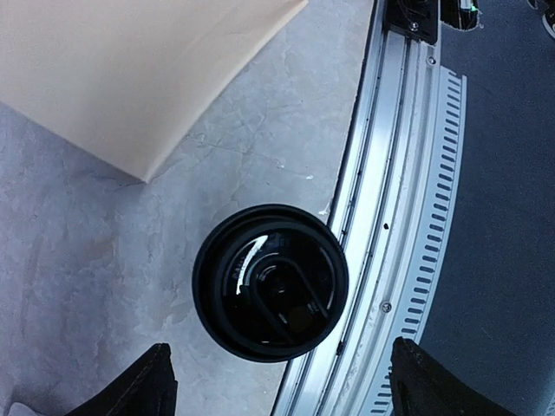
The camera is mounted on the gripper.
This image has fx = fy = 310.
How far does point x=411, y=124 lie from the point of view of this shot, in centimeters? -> 29.1 cm.
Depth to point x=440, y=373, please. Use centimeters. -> 6.6 cm.
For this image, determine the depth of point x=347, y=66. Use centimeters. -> 29.3 cm.
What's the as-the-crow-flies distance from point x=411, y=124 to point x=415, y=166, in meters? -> 0.046 m.
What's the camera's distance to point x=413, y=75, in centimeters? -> 29.6 cm.
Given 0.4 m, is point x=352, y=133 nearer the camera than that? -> Yes.
